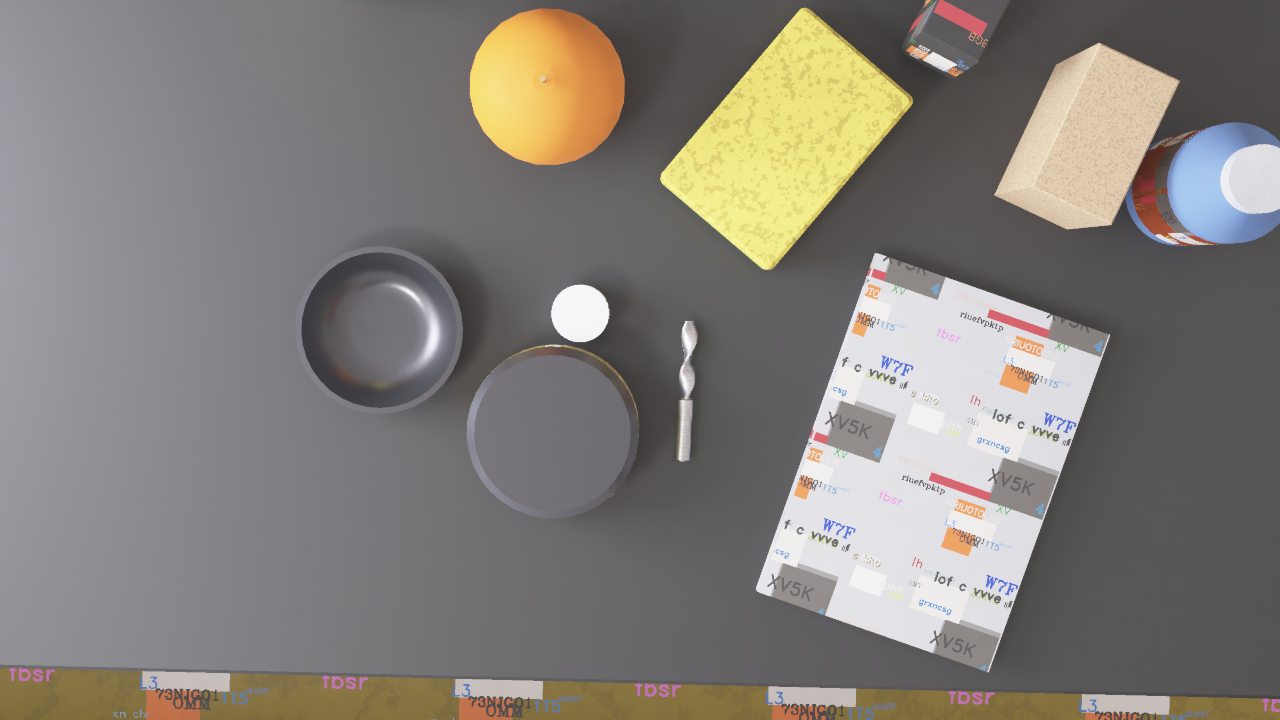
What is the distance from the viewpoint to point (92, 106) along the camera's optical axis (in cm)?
102.0

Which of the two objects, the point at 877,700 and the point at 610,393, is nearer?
the point at 610,393

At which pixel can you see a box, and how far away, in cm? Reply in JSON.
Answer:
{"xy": [1087, 138], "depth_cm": 92.1}

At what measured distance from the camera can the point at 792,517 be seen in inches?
40.03

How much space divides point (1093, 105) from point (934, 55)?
0.090 meters

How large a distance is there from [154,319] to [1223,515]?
55.2 centimetres

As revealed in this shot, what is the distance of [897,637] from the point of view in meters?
1.019

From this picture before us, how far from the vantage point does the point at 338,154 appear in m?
1.021

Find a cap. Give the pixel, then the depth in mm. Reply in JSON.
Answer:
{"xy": [580, 313], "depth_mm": 1004}

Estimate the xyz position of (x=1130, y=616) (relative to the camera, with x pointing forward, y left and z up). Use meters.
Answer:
(1.030, -0.250, -0.131)

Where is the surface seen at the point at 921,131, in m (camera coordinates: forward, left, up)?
(1.020, -0.142, 0.115)

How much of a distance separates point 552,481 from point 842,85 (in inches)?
9.48

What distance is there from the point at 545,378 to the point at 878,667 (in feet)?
0.747

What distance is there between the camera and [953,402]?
1.014m

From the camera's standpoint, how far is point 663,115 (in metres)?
1.020

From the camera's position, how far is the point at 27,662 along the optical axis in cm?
103.3

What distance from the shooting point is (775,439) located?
102.7 centimetres
